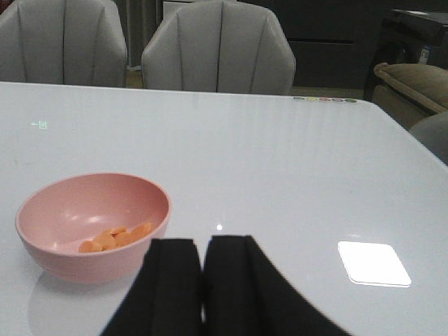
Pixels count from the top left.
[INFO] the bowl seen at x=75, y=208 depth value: 0.38 metres
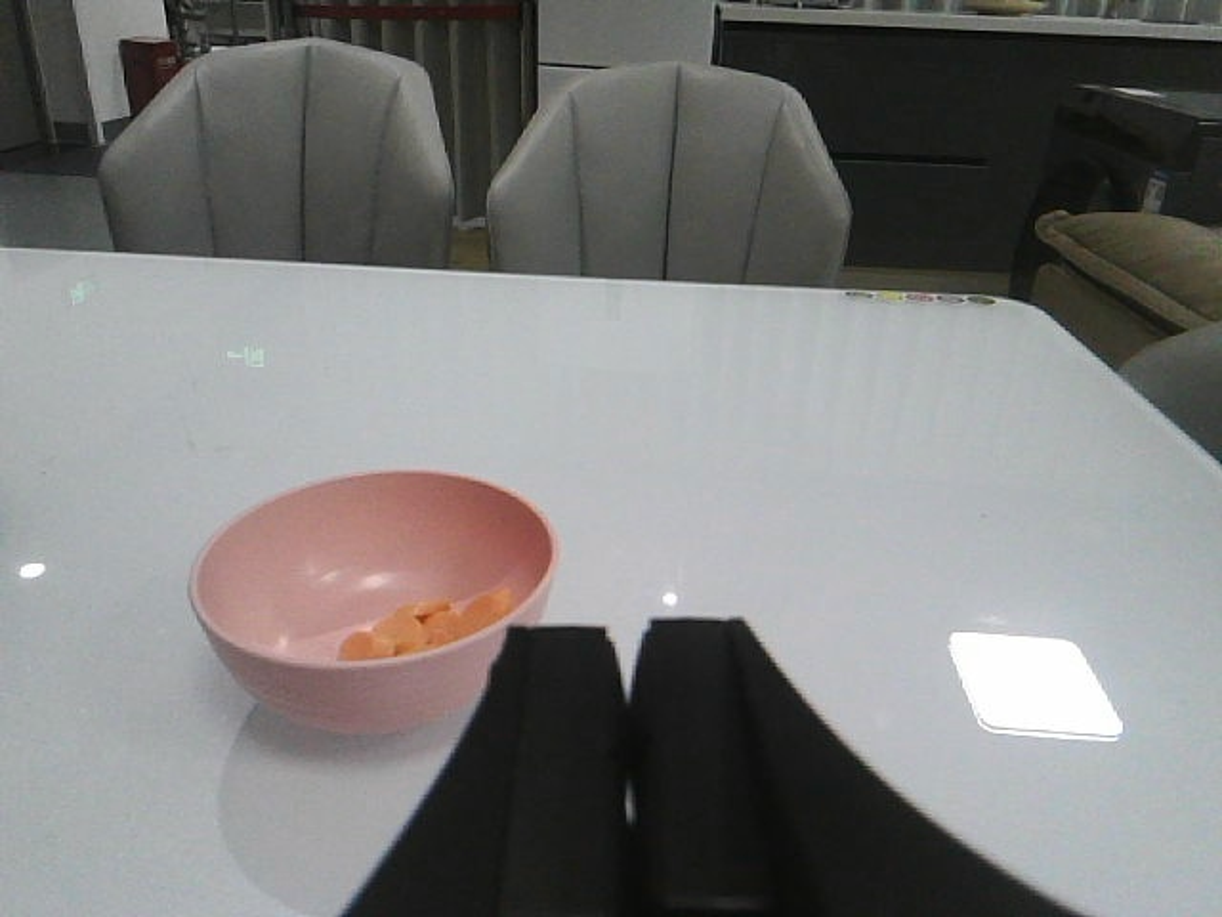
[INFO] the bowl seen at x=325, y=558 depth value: 0.38 metres
